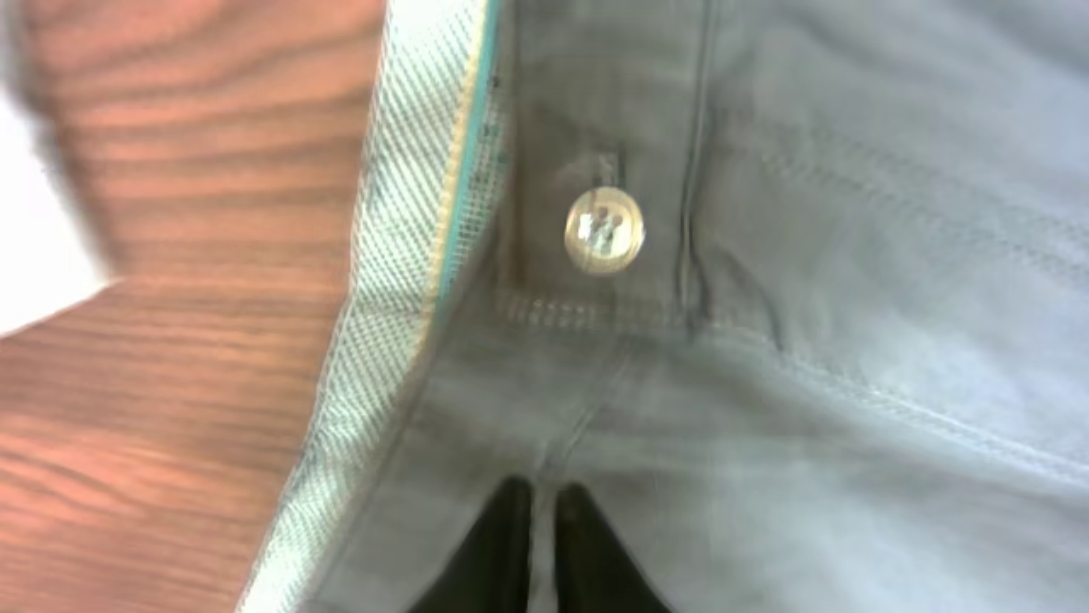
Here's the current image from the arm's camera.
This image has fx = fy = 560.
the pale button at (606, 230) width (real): 0.017 m
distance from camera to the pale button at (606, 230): 0.121 m
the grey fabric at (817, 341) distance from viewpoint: 0.123 m
